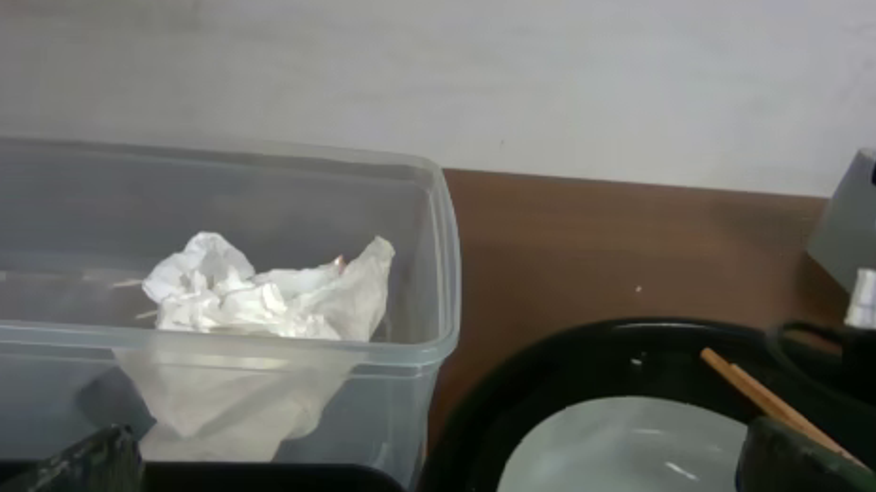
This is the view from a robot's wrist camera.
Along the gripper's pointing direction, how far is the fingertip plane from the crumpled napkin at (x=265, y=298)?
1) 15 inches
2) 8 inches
2

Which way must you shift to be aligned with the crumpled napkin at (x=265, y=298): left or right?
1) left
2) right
1

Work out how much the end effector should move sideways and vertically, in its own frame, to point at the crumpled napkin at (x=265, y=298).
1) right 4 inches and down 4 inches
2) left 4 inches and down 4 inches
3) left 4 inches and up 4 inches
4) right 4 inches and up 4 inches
2

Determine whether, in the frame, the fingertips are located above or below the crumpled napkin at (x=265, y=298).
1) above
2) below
2

